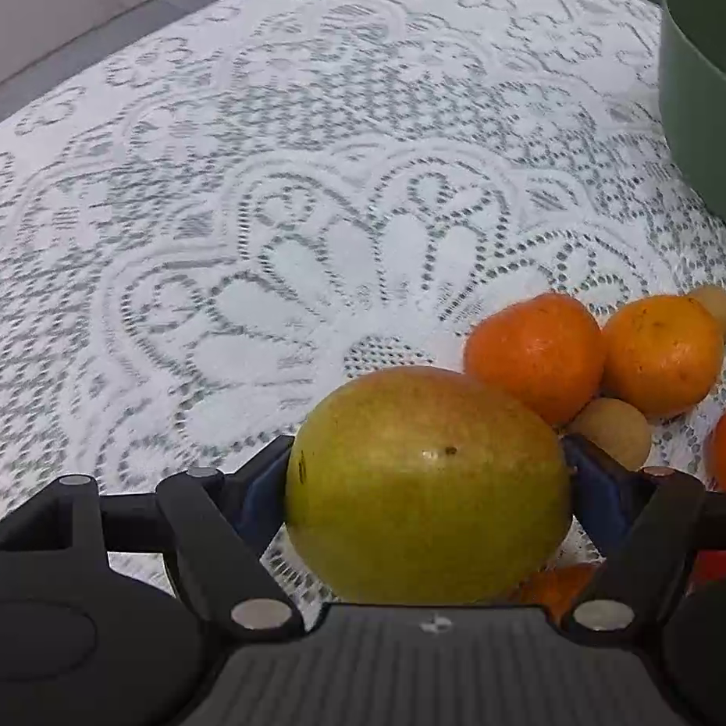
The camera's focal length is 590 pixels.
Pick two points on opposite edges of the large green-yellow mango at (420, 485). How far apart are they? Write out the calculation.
Physical span ≈ 6.0 cm
Endpoints: (286, 483), (571, 489)
Span in pixels = √((571 − 286)² + (489 − 483)²) = 285 px
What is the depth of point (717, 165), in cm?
22.2
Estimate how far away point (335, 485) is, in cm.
10.9
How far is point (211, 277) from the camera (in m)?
0.216
